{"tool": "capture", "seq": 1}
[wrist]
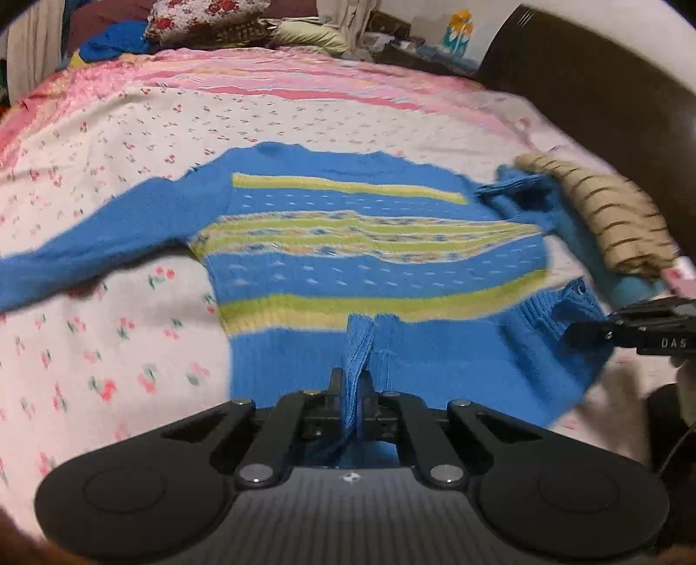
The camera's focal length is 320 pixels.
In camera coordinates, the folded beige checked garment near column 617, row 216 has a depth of 0.319 m.
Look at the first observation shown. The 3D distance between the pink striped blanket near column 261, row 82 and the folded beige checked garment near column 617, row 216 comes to 0.680 m.
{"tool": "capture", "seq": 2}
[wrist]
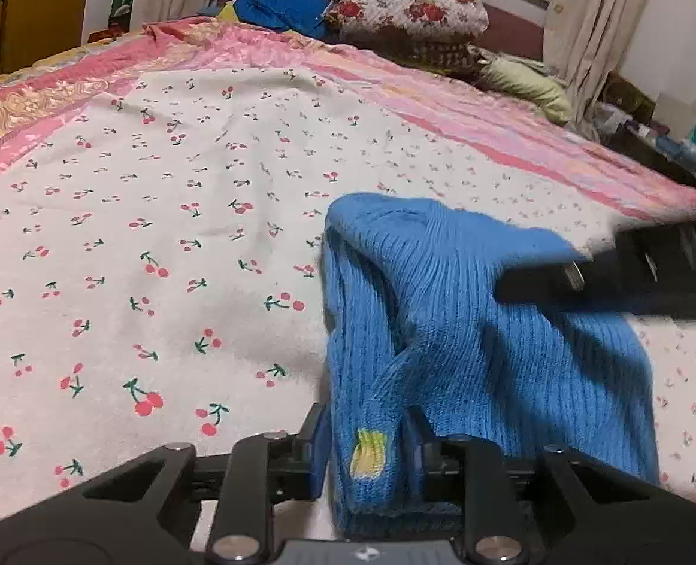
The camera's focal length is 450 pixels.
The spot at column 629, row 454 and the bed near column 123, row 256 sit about 0.268 m from each other.
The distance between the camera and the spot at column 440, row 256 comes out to 0.193 m.
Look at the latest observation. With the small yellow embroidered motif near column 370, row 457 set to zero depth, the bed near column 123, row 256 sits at 0.085 m.
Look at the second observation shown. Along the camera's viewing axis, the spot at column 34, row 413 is 0.146 m out.
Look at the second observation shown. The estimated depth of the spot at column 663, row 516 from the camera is 0.054 m.
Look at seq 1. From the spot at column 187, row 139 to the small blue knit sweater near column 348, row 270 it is 0.281 m.
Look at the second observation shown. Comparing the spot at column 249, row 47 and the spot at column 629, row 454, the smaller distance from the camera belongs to the spot at column 629, row 454.
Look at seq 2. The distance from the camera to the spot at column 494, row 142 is 0.667 m.
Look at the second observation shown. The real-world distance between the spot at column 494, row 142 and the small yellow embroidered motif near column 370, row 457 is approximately 0.642 m.
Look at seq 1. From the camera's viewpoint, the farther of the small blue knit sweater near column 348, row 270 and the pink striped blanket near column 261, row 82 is the pink striped blanket.
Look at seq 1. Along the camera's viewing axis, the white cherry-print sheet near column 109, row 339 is 0.161 m out.
